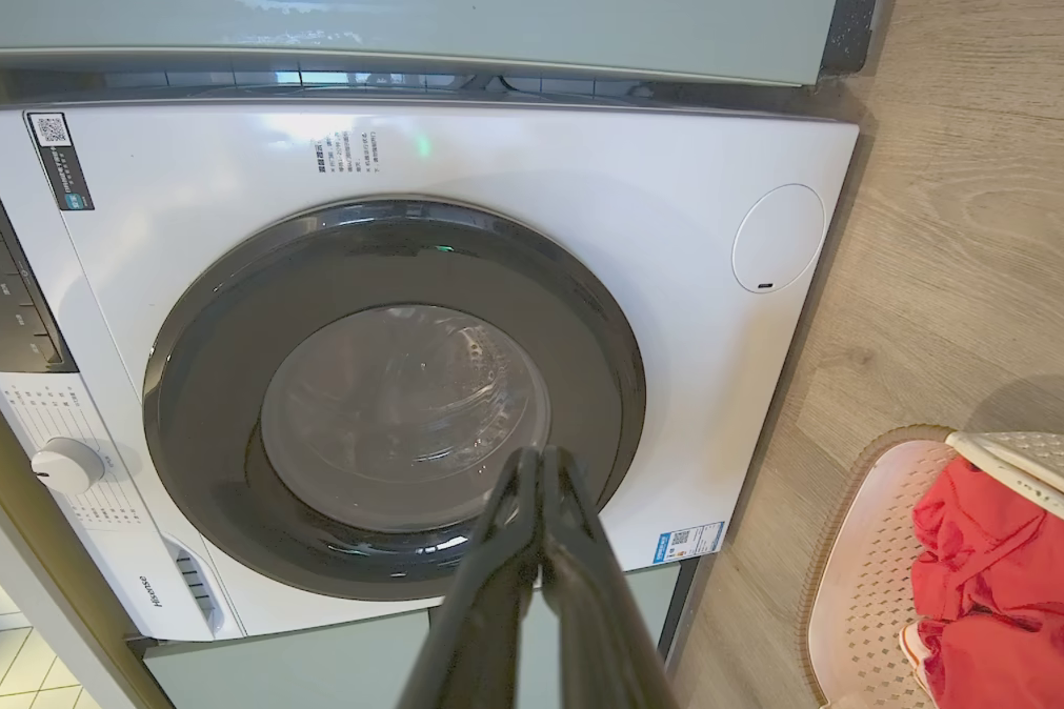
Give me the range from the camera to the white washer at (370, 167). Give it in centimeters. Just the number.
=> 42.8
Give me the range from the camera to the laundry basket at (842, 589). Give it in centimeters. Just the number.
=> 46.3
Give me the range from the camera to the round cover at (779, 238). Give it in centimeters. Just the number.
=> 55.2
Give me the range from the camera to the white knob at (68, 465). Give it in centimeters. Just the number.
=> 48.2
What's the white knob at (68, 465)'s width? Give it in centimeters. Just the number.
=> 5.6
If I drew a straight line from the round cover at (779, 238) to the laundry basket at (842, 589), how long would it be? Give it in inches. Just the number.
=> 13.9
